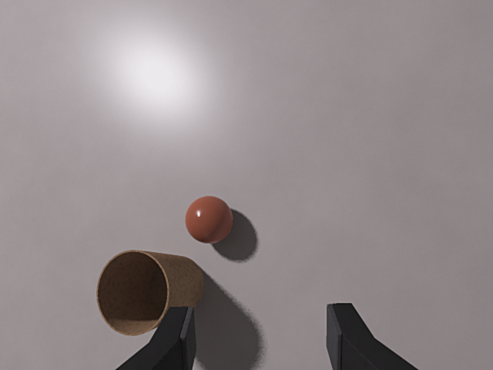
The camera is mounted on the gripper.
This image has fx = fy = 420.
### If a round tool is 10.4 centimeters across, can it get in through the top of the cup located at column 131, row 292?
no

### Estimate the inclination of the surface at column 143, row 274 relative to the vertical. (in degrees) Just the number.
4

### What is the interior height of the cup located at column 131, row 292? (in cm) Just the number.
6.7

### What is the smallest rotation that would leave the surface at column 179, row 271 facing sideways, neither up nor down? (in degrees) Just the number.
4

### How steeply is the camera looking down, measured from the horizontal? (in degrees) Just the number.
70

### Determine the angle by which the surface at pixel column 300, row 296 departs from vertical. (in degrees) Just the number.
90

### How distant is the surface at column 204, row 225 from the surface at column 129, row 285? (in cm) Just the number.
8.3

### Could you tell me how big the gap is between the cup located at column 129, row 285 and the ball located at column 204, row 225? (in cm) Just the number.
2.0

